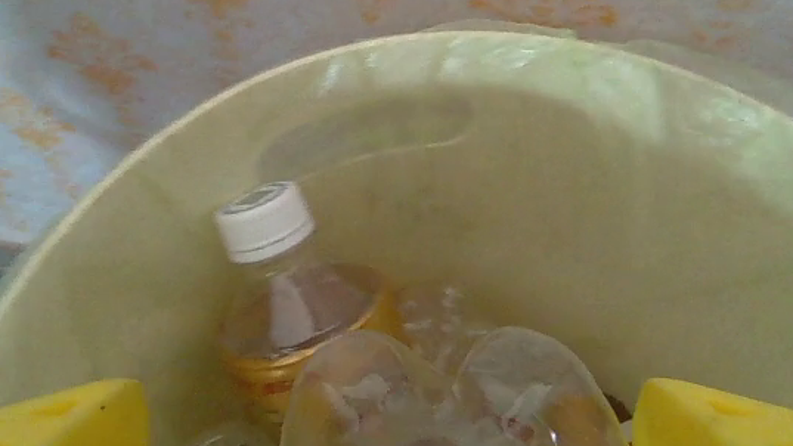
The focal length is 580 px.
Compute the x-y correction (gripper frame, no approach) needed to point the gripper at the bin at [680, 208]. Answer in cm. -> Right: 10.3 centimeters / down: 2.4 centimeters.
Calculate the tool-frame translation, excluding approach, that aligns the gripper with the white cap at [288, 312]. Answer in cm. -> Left: 3.3 centimeters / down: 4.6 centimeters.
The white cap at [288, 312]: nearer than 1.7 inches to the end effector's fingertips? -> No.
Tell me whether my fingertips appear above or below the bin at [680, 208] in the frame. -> Below.
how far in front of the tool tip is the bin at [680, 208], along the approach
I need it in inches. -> 4.4 inches.
